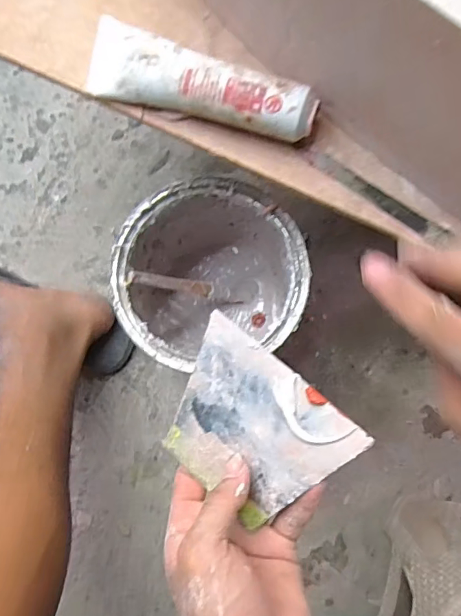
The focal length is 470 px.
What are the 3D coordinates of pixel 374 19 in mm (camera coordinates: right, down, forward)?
(71, -142, 233)

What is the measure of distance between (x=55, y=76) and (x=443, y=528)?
0.536 m

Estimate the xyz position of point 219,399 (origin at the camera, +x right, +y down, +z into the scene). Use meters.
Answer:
(-0.007, 0.058, 0.298)

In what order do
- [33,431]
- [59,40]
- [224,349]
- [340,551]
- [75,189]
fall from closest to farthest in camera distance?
[224,349]
[59,40]
[33,431]
[340,551]
[75,189]

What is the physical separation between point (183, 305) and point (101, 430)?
0.625ft

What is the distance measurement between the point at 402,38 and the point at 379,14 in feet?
0.053

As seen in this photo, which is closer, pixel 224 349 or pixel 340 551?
pixel 224 349

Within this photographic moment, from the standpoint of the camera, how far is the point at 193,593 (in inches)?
9.27

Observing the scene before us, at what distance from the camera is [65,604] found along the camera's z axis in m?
0.572

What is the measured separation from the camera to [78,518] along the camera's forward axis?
0.575m

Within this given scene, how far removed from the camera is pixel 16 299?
51.1cm

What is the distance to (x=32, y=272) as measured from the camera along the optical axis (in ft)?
2.013

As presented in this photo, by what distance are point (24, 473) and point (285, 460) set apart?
243 millimetres

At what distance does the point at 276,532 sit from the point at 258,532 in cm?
1.2

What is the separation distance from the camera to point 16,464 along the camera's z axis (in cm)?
39.9

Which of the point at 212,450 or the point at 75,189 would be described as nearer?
the point at 212,450

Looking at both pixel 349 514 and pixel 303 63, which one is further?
pixel 349 514

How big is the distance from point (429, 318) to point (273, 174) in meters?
0.168

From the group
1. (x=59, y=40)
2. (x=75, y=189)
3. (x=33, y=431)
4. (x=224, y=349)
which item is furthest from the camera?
(x=75, y=189)

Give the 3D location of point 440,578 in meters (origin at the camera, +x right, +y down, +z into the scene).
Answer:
(0.184, 0.236, 0.413)

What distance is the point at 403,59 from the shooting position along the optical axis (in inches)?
9.43

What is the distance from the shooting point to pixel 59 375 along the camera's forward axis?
477 mm

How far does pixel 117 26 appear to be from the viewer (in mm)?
334
